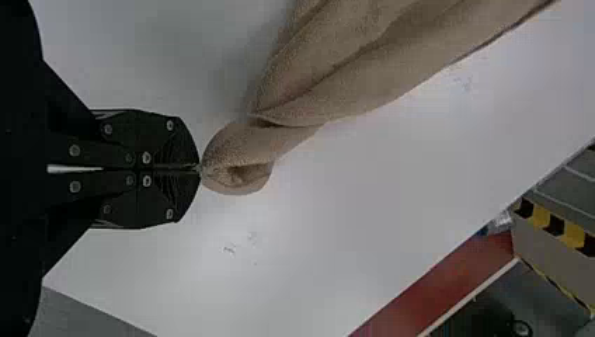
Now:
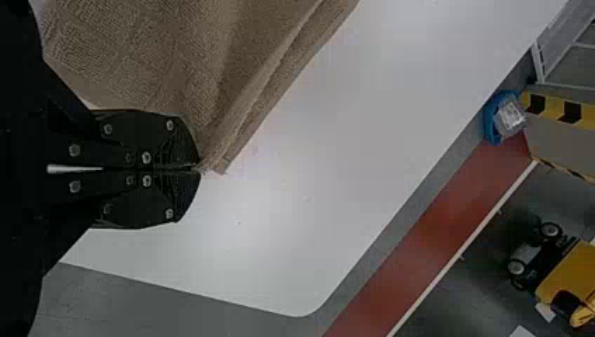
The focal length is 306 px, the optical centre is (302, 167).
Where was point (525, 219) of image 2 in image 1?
[498, 312]
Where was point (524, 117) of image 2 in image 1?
[511, 218]
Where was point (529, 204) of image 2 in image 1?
[504, 298]
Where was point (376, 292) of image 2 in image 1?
out of view
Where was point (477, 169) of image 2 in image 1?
[460, 255]
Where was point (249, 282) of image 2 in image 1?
out of view
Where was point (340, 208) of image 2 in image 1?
[331, 305]
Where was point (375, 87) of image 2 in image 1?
[381, 224]
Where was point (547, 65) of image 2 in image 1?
hidden
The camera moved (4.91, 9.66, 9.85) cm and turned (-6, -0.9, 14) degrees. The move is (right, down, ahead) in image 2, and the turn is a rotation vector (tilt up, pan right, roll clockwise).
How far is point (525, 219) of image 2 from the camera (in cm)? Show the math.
Same point in image 1: (498, 312)
Lens distortion: small
Without the rotation = (498, 312) rotated by (6, 0.9, -14) degrees = (523, 226)
Shift in y = 226 - 219 = 7 px, too small to triangulate
Depth ≈ 308.5 cm
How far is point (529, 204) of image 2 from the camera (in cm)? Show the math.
Same point in image 1: (504, 298)
Lens distortion: small
Without the rotation = (504, 298) rotated by (6, 0.9, -14) degrees = (526, 212)
Shift in y = 212 - 204 = 8 px, too small to triangulate
Depth ≈ 296.1 cm
